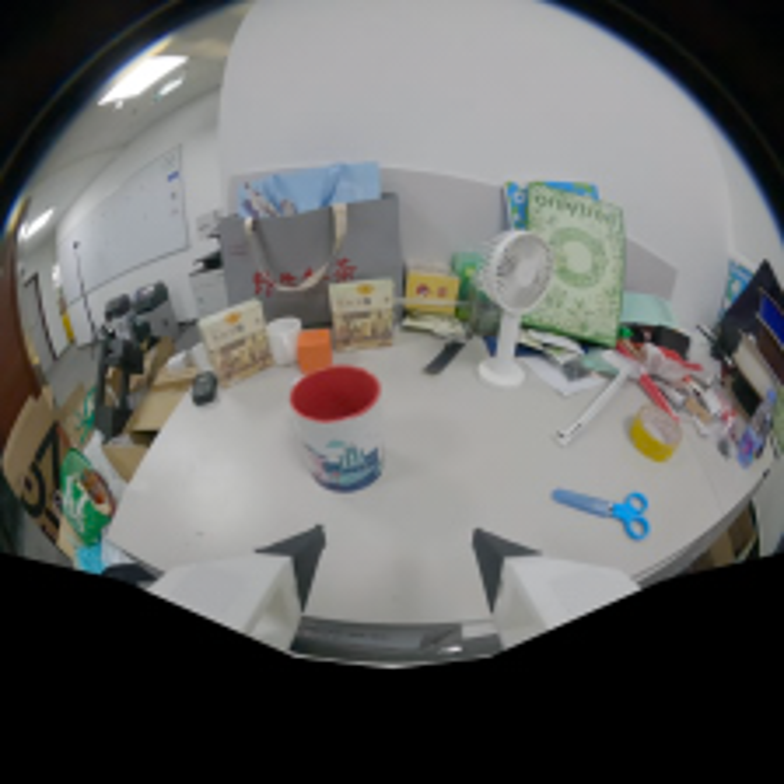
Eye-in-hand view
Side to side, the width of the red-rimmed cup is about 6.8 cm.
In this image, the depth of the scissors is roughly 23.7 cm.
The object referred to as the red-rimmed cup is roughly 12.2 cm long.
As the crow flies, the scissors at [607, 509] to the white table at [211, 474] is 43.3 cm.
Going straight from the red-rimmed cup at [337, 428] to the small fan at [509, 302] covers 26.0 cm.
